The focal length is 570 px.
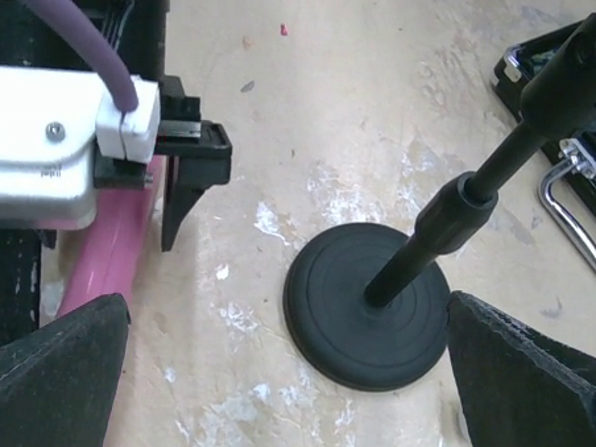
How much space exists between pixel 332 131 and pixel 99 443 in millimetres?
332

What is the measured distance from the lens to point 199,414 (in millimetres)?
318

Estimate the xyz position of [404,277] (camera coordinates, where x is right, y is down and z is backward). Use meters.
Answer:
(0.057, 0.029, -0.310)

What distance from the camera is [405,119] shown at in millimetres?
448

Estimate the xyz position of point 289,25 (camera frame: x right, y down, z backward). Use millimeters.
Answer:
(-7, -160, -467)

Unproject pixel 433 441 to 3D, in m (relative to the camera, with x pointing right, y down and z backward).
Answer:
(0.081, 0.130, -0.339)

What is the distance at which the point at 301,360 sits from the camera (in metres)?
0.34

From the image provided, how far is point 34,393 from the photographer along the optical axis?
0.304 feet

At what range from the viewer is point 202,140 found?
0.801 ft

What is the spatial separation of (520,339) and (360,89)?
36.1 centimetres

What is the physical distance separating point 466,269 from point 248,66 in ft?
0.72

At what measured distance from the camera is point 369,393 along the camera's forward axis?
34.4cm

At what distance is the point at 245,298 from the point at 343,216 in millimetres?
92

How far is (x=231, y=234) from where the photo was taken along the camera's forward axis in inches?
14.65

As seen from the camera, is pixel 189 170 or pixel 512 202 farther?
pixel 512 202

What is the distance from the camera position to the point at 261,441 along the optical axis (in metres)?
0.32

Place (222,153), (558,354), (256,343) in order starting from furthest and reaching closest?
(256,343) > (222,153) > (558,354)

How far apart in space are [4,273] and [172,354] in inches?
4.22

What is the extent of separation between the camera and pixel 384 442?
1.092ft

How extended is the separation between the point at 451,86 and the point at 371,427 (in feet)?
0.93

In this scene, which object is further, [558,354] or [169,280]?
[169,280]

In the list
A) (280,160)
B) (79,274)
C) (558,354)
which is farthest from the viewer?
(280,160)

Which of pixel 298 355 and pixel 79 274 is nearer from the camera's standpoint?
pixel 79 274
